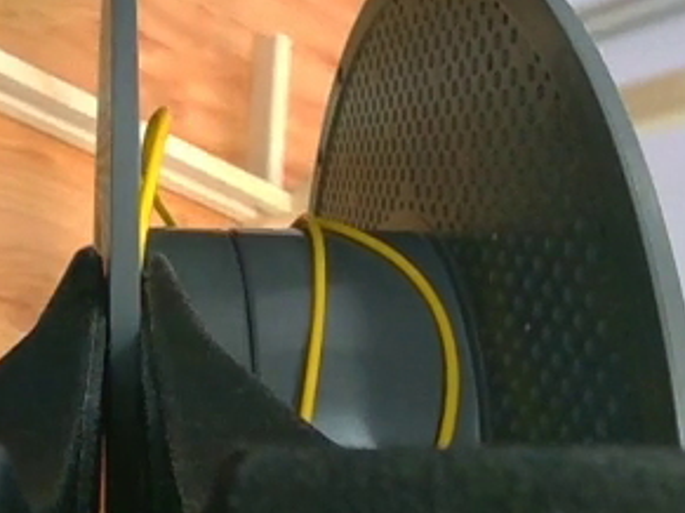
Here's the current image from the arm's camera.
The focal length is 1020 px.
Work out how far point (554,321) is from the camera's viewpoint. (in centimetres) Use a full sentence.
Relative to the camera, point (554,321) sits at a depth of 15.2 centimetres.
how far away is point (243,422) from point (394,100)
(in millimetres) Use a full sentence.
The distance from point (394,100) to point (243,422) is 128 millimetres.
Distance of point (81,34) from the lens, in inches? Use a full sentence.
The estimated depth of point (81,34) from the camera is 23.4 inches.
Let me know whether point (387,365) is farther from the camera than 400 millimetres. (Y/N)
N
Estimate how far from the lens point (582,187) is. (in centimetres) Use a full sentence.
The distance from the camera to point (582,187) is 14.6 centimetres.
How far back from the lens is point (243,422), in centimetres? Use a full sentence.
Point (243,422) sits 8.9 centimetres from the camera.
